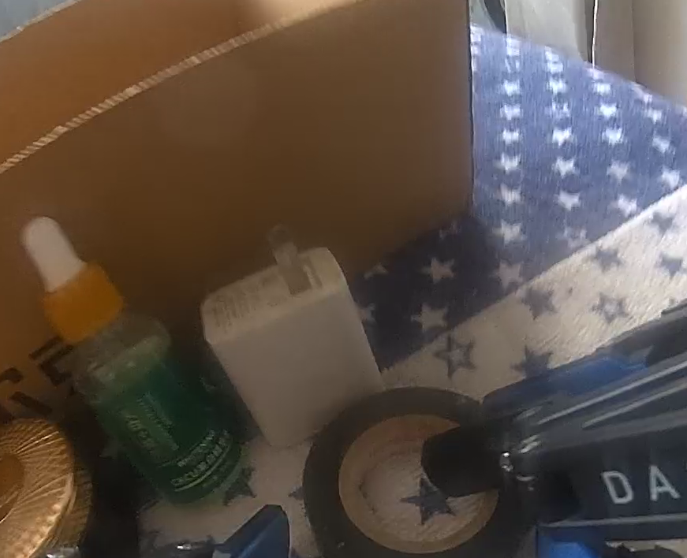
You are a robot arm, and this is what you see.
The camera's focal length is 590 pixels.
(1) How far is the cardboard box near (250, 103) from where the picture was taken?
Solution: About 180 millimeters.
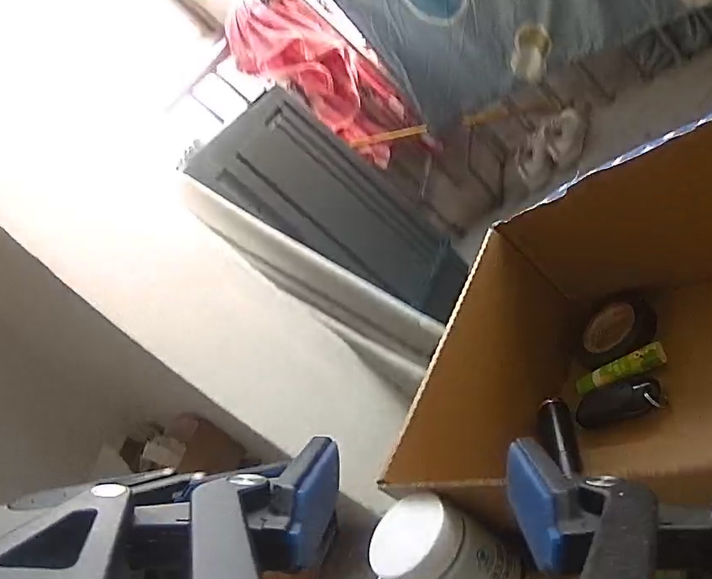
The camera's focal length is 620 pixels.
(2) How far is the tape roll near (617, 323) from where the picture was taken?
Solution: About 456 millimeters.
